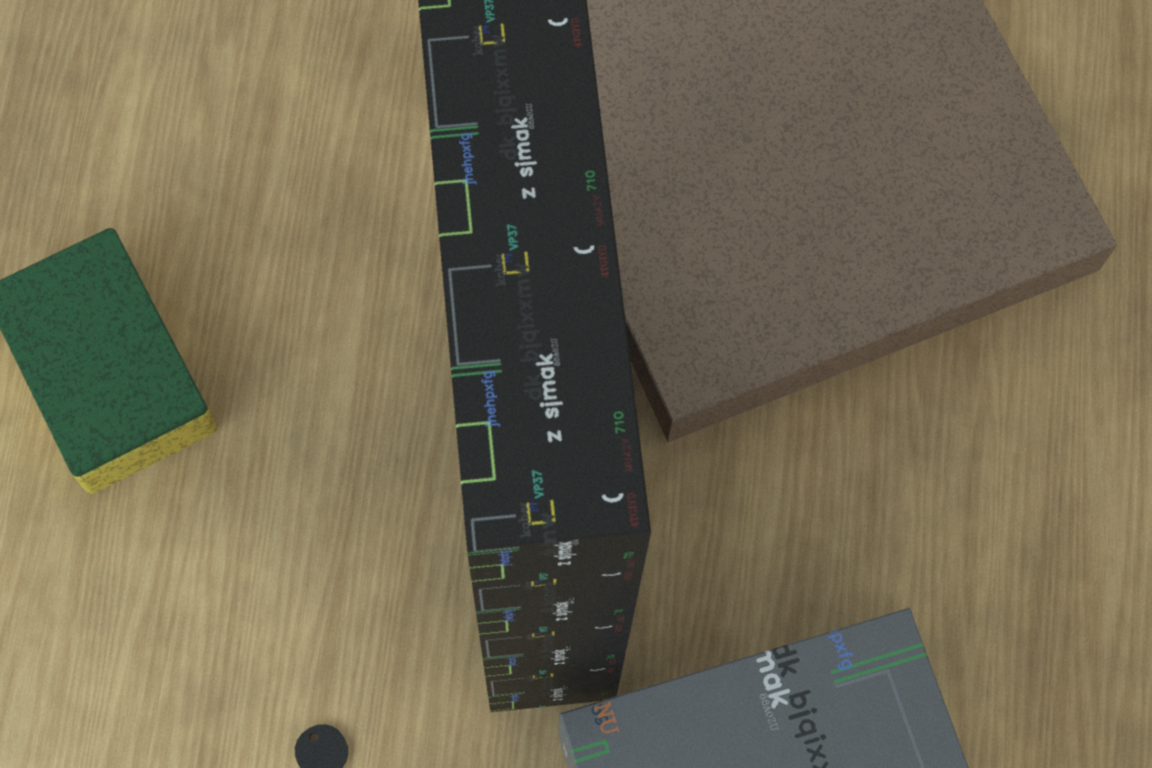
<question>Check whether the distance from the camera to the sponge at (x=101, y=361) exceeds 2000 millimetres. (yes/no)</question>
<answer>no</answer>
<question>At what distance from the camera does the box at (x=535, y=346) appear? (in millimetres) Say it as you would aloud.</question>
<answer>six hundred ten millimetres</answer>
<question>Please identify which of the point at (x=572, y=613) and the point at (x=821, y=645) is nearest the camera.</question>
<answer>the point at (x=572, y=613)</answer>
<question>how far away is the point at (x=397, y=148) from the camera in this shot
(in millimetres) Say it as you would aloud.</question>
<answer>nine hundred fifty-six millimetres</answer>
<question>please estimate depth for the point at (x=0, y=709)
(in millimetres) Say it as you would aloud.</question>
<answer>eight hundred sixty-two millimetres</answer>
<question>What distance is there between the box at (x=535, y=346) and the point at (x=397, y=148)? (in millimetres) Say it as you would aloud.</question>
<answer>three hundred sixty-eight millimetres</answer>
